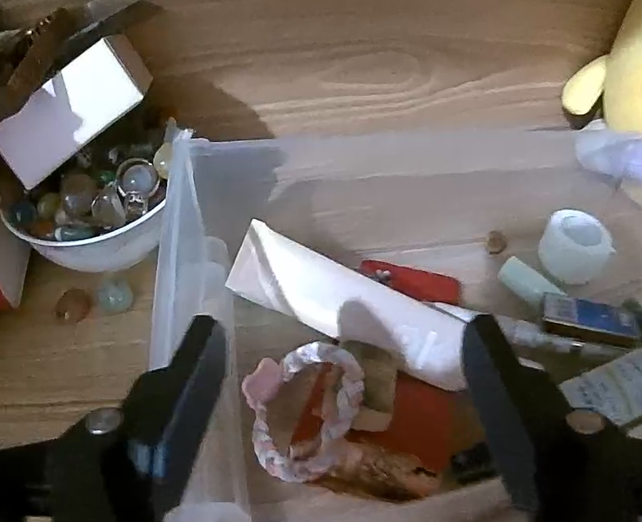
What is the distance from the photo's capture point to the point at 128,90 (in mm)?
190

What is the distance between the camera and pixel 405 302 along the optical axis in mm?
209

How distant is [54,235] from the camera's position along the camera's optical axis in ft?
0.66

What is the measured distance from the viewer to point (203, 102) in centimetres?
27.8

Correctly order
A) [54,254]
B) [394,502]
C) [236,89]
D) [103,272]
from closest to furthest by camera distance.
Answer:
[394,502], [54,254], [103,272], [236,89]

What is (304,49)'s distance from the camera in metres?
0.27

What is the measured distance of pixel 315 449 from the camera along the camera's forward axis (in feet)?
0.53

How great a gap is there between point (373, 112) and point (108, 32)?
18.3 cm

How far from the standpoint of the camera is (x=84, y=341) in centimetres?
22.3

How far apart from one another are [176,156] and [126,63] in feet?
0.17

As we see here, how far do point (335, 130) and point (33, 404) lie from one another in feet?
0.81

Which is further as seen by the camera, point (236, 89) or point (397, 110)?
point (397, 110)

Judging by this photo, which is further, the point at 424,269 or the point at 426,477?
the point at 424,269

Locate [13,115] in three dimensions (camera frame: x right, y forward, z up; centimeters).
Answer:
(-13.6, 17.7, 5.9)

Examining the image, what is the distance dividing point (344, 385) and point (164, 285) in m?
0.07

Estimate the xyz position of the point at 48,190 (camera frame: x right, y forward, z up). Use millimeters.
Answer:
(-131, 207, 30)

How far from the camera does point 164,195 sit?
0.22 m
